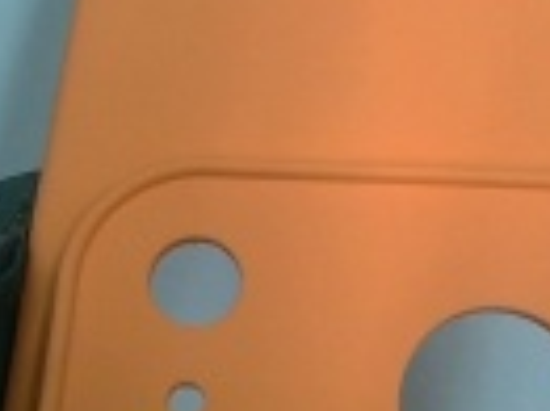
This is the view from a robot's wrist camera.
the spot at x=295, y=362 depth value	7.5 centimetres.
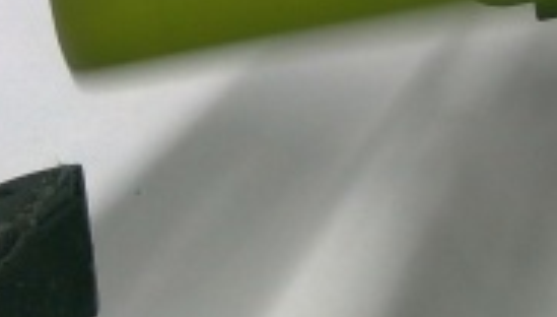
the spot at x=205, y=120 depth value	23.5 centimetres.
